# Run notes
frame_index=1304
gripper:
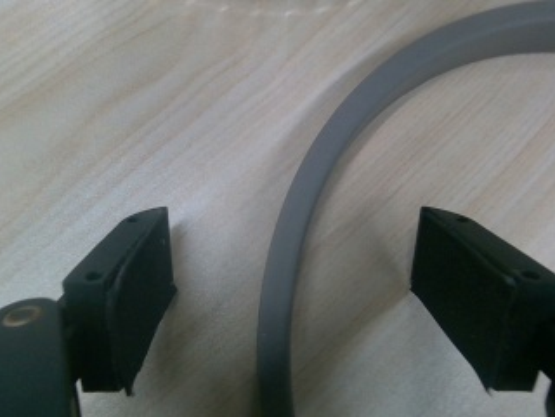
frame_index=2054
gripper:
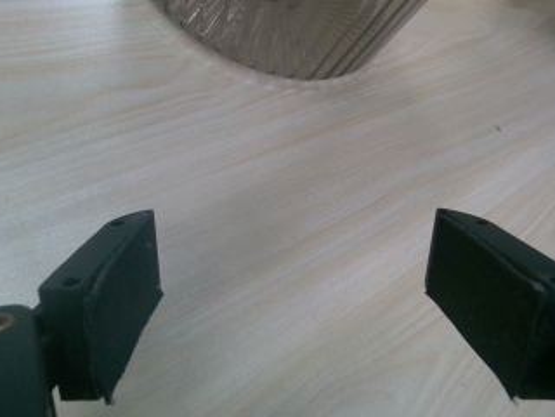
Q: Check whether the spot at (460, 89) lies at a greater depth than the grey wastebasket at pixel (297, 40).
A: Yep
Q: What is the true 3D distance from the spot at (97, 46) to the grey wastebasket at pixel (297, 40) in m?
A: 0.093
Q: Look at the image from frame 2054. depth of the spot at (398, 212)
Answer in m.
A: 0.204
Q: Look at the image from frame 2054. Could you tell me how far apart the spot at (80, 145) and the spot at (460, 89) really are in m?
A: 0.257
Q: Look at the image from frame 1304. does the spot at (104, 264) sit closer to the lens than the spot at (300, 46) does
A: Yep
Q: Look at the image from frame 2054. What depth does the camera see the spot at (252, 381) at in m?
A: 0.139
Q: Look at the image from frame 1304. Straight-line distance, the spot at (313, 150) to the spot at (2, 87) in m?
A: 0.098
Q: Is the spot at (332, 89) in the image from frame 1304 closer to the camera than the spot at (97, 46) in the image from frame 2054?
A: Yep
